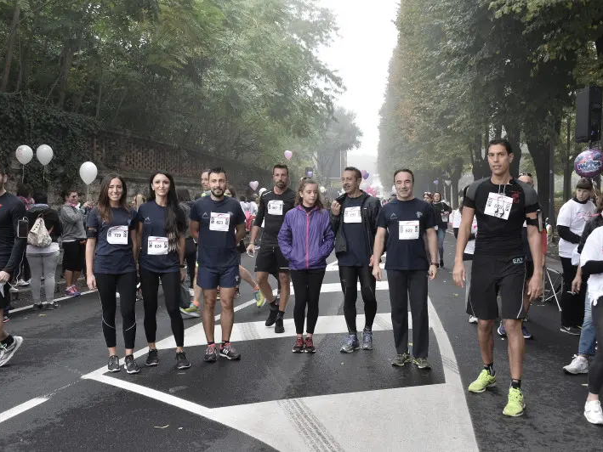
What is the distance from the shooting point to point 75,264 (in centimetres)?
1110

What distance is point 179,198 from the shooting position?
9.32m

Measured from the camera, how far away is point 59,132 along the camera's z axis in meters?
18.4

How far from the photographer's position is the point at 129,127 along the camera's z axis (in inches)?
958

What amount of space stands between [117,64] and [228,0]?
17.8 ft

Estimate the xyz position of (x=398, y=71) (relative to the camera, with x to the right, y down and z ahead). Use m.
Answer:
(8.35, -13.30, 53.54)

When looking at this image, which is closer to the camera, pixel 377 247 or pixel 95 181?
pixel 377 247

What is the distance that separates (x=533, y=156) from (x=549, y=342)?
668 inches

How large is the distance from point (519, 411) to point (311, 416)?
4.93 ft

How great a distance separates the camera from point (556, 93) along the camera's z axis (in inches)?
693

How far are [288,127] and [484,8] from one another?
1772 cm

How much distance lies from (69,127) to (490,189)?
16.3m

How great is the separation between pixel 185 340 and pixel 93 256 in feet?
5.93

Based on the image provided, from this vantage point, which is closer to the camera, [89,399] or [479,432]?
[479,432]

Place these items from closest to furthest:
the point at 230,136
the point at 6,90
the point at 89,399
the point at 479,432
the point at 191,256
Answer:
the point at 479,432 → the point at 89,399 → the point at 191,256 → the point at 6,90 → the point at 230,136

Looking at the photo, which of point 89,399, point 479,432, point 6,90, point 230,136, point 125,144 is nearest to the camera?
point 479,432

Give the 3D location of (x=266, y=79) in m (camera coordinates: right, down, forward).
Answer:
(-1.54, -6.46, 27.38)

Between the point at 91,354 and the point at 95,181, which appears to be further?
the point at 95,181

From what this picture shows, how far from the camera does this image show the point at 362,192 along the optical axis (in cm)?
659

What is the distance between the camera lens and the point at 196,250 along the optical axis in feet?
31.5

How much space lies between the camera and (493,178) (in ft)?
16.2

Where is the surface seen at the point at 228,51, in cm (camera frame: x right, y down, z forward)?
(-275, -656, 2336)

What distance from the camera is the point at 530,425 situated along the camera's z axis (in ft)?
14.2
